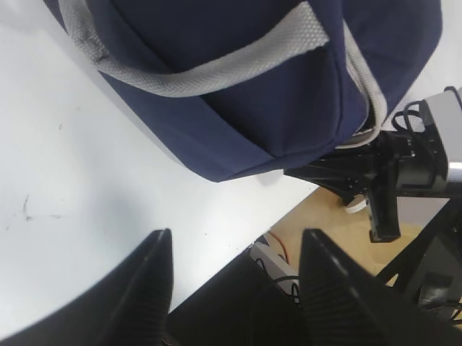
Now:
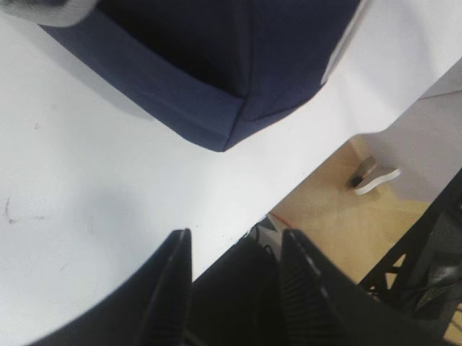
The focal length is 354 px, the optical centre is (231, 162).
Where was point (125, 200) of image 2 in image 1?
[138, 204]
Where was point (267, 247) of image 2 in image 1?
[258, 260]
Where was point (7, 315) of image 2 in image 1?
[16, 311]
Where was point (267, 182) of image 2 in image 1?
[273, 196]
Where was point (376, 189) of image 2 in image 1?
[366, 209]
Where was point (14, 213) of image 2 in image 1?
[31, 210]
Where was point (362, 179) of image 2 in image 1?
[353, 198]
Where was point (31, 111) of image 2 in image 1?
[56, 112]
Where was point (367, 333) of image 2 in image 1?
on the gripper
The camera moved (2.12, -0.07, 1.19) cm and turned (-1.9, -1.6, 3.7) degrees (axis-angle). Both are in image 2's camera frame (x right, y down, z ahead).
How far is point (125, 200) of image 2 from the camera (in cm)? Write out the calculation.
Match in image 1: (138, 204)
Lens distortion: small
With the camera's turn undone = (138, 204) rotated by (1.9, 1.6, -3.7) degrees = (151, 197)
Disparity in x = 151 - 125 = 26 px
Pixels from centre = 151 - 231 = -80 px
Depth = (focal length × move right - pixels from centre × move ahead) / disparity = (354 × 2.12 - (-80) × 1.19) / 26 = (750.48 - (-95.2)) / 26 = 845.68 / 26 = 32.5 cm
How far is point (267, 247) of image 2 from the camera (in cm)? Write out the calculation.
Match in image 1: (258, 260)
Lens distortion: small
With the camera's turn undone = (258, 260) rotated by (1.9, 1.6, -3.7) degrees = (274, 245)
Disparity in x = 274 - 267 = 7 px, too small to triangulate
Depth ≈ 88.0 cm
